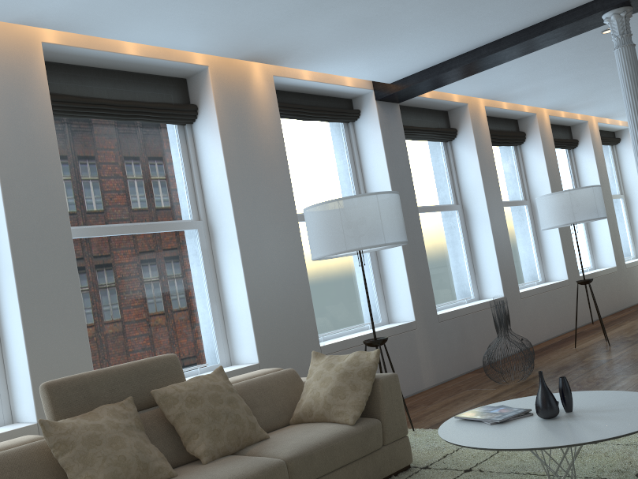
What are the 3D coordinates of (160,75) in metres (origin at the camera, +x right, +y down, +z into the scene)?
(-1.23, -1.27, 5.46)

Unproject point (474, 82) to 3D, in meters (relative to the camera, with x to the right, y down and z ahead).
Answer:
(1.63, -1.65, 7.39)

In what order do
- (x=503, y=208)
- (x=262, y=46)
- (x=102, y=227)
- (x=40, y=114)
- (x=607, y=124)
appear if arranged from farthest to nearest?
(x=607, y=124) → (x=503, y=208) → (x=262, y=46) → (x=102, y=227) → (x=40, y=114)

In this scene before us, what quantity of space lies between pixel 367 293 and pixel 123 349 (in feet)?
5.75

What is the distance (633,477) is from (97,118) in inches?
159

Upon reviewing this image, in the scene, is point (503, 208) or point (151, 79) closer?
point (151, 79)

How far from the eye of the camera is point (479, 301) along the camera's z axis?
8185 mm

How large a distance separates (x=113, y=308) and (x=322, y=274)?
218 centimetres

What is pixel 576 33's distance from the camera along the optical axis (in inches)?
234

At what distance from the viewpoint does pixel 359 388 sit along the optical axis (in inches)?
157

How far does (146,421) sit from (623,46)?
14.8 ft

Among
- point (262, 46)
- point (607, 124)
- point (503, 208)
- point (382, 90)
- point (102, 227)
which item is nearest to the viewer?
point (102, 227)

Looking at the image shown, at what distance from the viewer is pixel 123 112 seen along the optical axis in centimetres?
509

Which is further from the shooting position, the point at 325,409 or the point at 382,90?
the point at 382,90

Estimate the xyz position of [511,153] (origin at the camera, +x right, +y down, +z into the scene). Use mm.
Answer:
(2680, -1196, 9772)

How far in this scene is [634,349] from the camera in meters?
6.98

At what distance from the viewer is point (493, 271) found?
827cm

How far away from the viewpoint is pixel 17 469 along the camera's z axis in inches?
120

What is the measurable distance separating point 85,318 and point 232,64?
7.63 feet

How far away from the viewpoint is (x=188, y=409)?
11.8 feet

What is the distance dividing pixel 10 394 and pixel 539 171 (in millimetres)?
7636

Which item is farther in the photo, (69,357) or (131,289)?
(131,289)

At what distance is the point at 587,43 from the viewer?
6.69 meters
